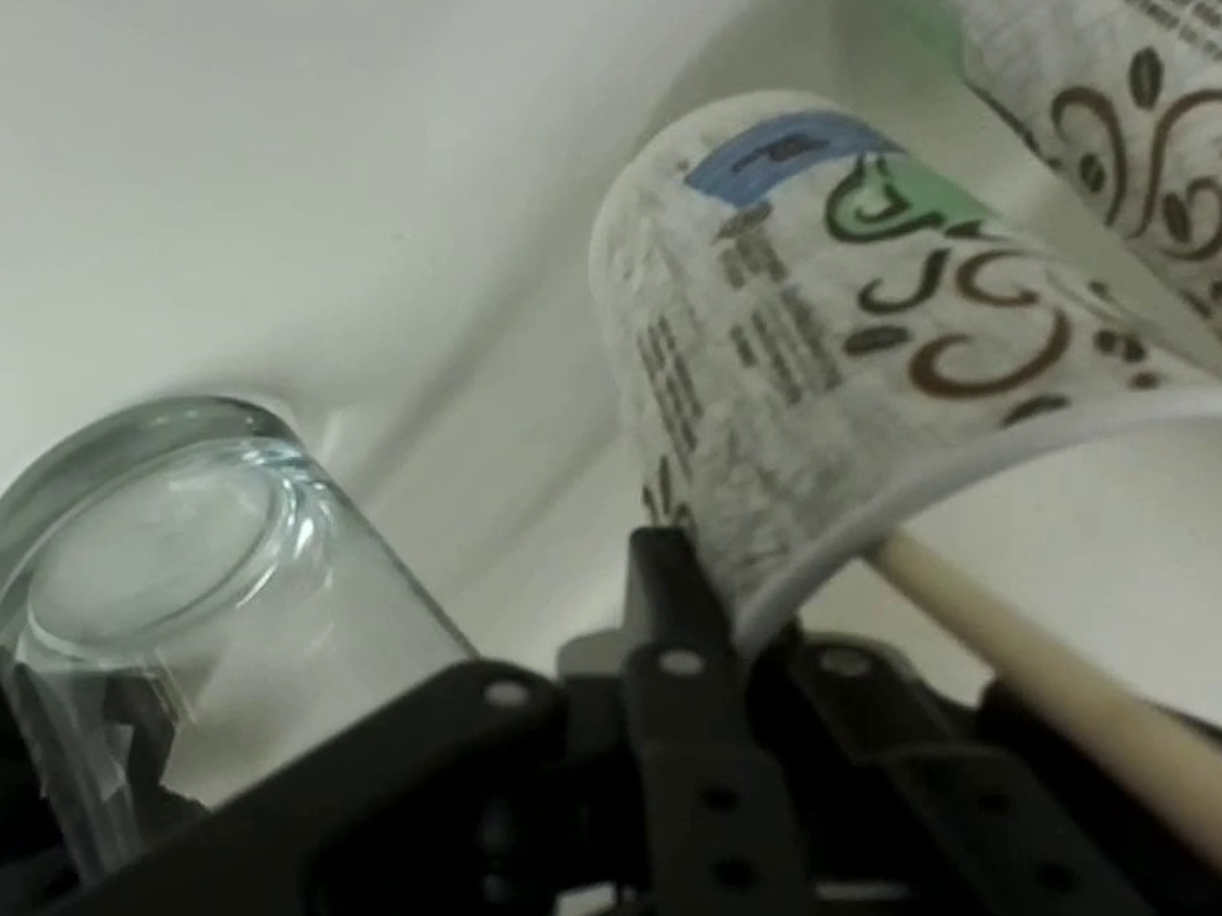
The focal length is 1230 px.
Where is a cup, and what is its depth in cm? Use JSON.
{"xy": [210, 621], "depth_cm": 25.7}
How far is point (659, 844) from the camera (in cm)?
9.2
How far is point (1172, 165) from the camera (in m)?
0.18
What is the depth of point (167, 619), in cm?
25.0
